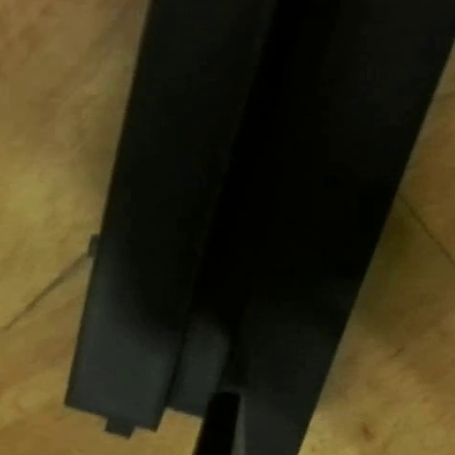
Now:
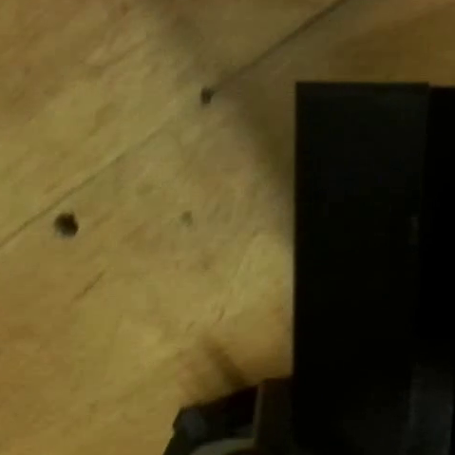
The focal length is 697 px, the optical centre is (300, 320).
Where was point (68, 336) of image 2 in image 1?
out of view
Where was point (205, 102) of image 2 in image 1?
out of view
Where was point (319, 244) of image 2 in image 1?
moved
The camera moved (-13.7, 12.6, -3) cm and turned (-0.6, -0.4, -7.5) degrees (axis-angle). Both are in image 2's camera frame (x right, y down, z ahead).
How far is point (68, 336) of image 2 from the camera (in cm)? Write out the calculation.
Same point in image 1: out of view, so can't triangulate
Estimated depth ≈ 29.8 cm
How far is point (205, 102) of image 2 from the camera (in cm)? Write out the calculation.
Same point in image 1: out of view, so can't triangulate
Estimated depth ≈ 25.6 cm
